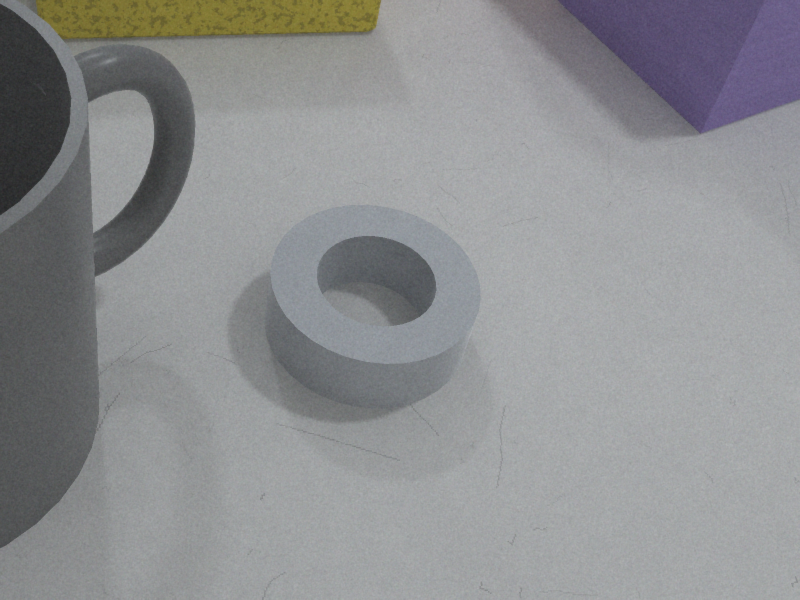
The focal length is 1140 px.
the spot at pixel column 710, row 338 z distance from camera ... 33.5cm
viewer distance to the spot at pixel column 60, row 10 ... 36.3cm
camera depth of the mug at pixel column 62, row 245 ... 21.1cm
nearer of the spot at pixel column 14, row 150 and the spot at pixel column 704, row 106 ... The spot at pixel column 14, row 150
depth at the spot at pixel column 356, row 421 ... 29.3cm
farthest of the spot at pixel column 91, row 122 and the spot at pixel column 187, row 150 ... The spot at pixel column 91, row 122
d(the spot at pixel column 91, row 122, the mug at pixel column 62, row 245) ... 14.9cm
